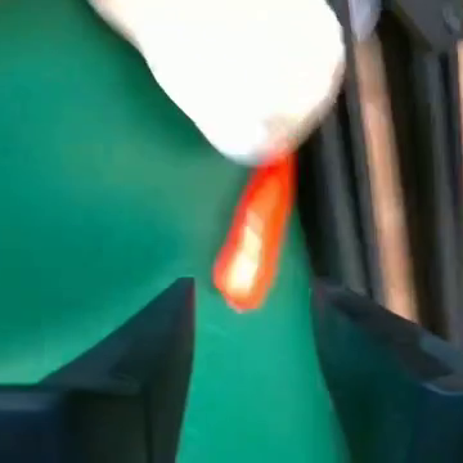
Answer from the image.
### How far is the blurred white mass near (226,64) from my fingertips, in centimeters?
7 centimeters

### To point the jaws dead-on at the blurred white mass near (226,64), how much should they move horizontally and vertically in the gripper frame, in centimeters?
1 centimeter left, 6 centimeters up

